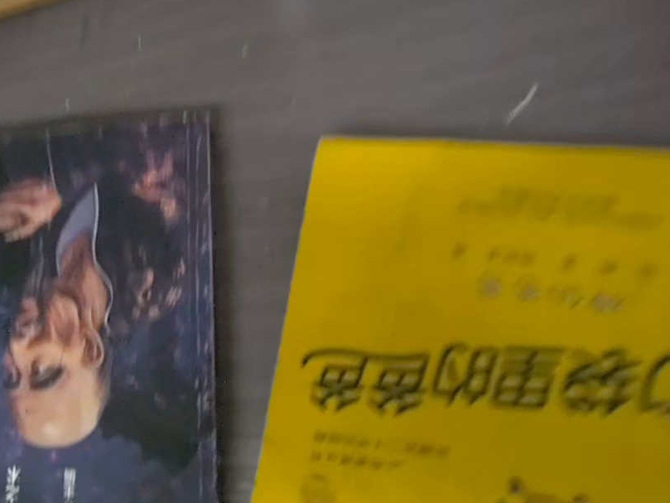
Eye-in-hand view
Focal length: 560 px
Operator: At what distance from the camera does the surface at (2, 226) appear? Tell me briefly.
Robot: Its depth is about 8 inches.
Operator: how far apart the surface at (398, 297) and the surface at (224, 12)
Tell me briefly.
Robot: approx 6 inches
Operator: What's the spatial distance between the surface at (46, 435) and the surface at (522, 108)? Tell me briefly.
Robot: Looks like 8 inches.
